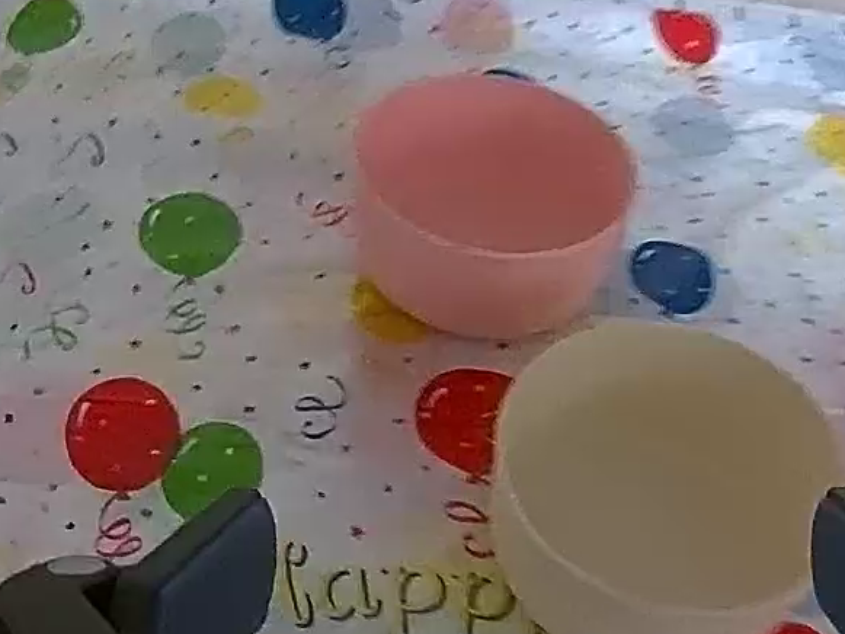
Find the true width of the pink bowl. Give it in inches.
Around 4.2 inches.
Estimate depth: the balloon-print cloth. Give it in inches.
Around 15.5 inches.
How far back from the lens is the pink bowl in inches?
Around 18.1 inches.
